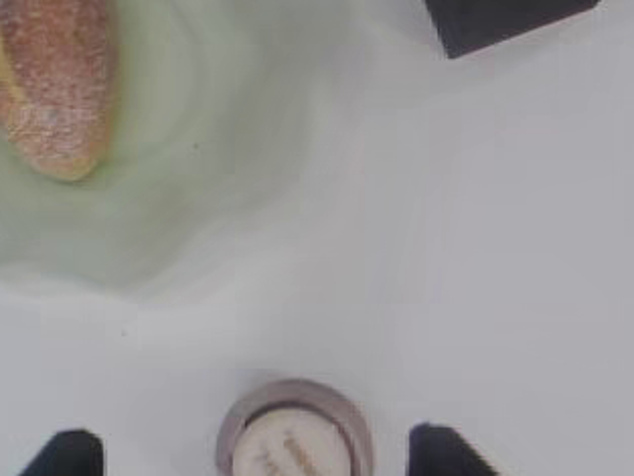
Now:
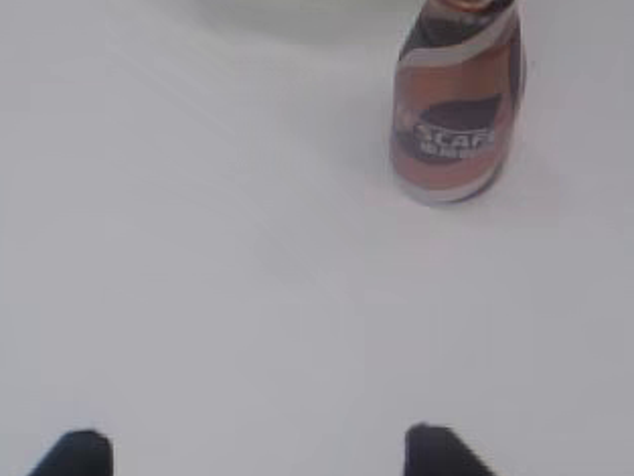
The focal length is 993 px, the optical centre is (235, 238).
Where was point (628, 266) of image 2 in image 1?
out of view
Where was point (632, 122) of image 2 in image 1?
[509, 382]
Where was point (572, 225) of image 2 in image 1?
out of view
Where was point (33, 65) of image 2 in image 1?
out of view
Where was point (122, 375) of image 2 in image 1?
out of view
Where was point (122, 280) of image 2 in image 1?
out of view
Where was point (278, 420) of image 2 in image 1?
out of view
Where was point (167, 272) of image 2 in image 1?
out of view
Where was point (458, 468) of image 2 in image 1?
on the gripper
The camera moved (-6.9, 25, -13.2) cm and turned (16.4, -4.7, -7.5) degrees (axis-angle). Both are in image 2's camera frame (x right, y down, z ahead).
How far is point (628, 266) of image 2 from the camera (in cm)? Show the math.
In image 1: out of view, so can't triangulate
Estimated depth ≈ 46.8 cm
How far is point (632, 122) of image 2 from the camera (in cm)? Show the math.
In image 1: (509, 382)
Lens distortion: small
With the camera's turn undone = (509, 382) rotated by (-16.4, 4.7, 7.5) degrees = (586, 748)
Disparity in y = 748 - 122 = 626 px
Pixels from centre = 748 - 238 = 510 px
Depth = (focal length * move down - pixels from centre * move ahead) / disparity = (993 * 25 - 510 * (-13.2)) / 626 = (24825 - (-6732)) / 626 = 31557 / 626 = 50.4 cm
